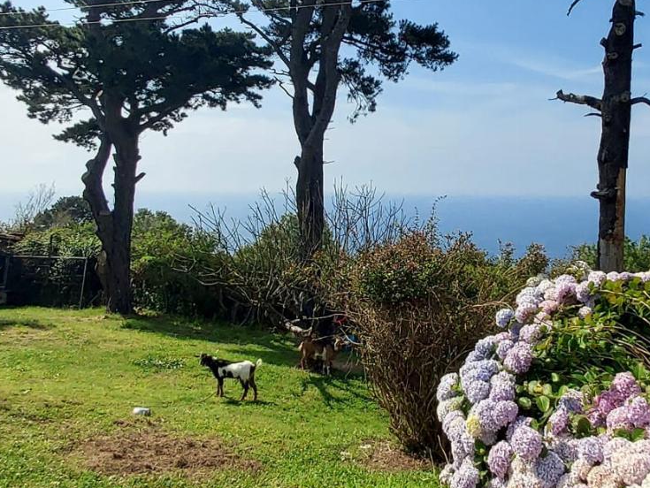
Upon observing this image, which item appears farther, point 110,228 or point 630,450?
point 110,228

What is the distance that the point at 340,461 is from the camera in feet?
17.7

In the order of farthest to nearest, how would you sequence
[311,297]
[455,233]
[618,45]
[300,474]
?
[311,297]
[455,233]
[618,45]
[300,474]

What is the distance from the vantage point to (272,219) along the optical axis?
39.9 feet

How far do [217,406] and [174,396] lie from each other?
0.72 meters

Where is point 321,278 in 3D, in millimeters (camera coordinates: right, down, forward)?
(39, 449, 9353)

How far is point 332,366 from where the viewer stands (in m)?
9.86

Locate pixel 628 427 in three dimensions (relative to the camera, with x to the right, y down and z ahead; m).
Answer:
(1.32, 0.78, 2.58)

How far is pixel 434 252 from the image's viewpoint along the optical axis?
21.0 ft

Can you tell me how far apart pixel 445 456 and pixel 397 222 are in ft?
13.2

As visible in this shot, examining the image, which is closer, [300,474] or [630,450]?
[630,450]

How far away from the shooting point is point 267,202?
12484 millimetres

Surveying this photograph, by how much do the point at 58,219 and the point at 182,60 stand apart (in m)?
12.8

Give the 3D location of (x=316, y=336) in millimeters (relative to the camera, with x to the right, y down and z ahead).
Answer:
(-35, 1337, 9627)

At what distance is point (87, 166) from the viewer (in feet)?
51.4

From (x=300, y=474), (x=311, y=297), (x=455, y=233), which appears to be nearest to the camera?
(x=300, y=474)

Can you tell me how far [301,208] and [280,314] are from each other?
7.32 ft

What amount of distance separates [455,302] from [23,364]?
6.29 metres

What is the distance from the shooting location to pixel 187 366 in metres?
9.86

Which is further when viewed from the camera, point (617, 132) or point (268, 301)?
point (268, 301)

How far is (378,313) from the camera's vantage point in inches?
238

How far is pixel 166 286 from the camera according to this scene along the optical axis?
15.7 meters

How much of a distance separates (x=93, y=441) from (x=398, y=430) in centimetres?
258
